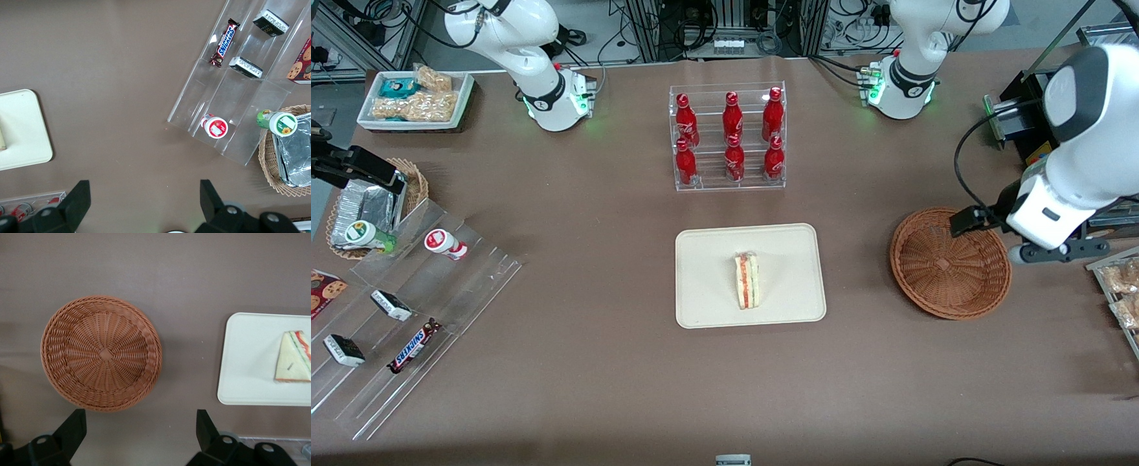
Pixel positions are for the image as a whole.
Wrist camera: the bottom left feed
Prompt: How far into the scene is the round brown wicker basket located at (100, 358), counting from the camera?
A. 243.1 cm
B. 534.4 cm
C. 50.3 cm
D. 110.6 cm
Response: C.

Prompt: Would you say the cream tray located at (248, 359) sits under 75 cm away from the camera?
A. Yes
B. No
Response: A.

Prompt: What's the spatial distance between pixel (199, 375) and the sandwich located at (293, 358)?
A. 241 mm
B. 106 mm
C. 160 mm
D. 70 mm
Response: A.

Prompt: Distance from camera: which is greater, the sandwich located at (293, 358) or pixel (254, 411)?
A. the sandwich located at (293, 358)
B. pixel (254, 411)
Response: B.

